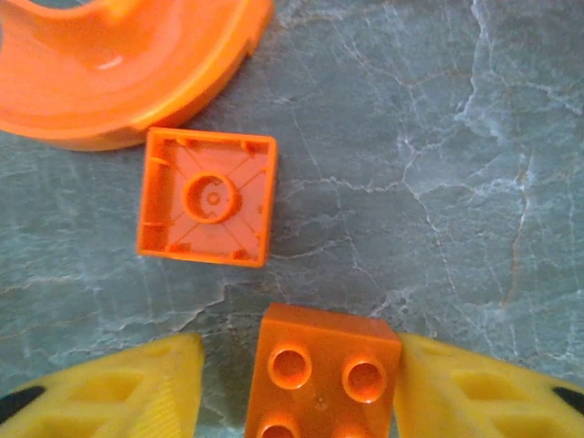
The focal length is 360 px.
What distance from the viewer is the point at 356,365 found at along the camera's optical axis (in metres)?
0.075

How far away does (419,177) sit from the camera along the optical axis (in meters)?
0.098

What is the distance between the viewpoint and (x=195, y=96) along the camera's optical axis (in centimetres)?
8.8

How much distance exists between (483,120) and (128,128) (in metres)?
0.093

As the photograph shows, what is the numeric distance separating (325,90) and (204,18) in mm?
36

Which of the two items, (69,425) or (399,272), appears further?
(399,272)

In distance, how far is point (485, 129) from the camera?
0.097m

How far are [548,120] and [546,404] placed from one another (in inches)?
2.92

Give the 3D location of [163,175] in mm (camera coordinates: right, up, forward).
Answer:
(-34, 10, 91)

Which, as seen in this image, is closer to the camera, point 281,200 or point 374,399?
point 374,399

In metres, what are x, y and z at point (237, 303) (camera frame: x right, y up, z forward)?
(-0.016, -0.024, 0.099)

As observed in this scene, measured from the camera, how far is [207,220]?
0.088 meters

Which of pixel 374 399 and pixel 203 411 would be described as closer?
pixel 374 399

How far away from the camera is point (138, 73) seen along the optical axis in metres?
0.089

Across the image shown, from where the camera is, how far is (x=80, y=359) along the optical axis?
0.331 feet

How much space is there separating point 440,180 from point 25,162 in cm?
11.9

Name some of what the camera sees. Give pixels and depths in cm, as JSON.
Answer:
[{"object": "orange arch", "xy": [119, 73], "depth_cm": 9.0}, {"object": "studded orange brick", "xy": [318, 370], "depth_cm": 7.8}, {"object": "upturned orange square", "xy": [208, 195], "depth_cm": 9.3}]

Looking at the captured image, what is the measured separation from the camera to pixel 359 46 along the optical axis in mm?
100
